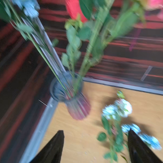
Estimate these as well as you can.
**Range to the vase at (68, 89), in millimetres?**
Roughly 300 mm.

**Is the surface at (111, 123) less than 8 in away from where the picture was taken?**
No.

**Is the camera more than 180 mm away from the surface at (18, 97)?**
Yes.

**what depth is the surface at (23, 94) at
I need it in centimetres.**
That's 41.6 cm.

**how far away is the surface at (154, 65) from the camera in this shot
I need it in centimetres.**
It's 30.3 cm away.

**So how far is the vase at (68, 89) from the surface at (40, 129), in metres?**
Somewhere around 0.289 m.

